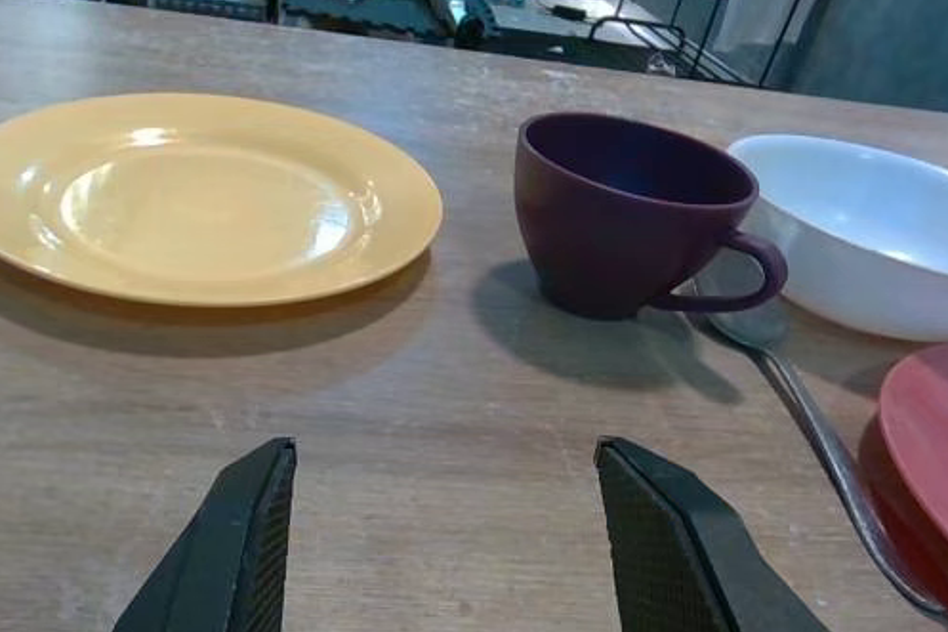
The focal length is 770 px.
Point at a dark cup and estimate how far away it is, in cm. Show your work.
Pixel: (626, 205)
Endpoints: (517, 215), (742, 215)
Size in pixels = 742 - 517 = 225 px
Real size ≈ 8.1 cm
Distance = focal length * real size / size in pixels = 770 * 8.1 / 225 = 27.7 cm
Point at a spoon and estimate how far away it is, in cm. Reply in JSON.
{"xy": [758, 329], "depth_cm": 32.4}
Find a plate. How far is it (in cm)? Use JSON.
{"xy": [147, 199], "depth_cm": 34.6}
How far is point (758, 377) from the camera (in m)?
0.306
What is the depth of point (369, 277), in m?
0.290
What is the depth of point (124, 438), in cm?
23.0
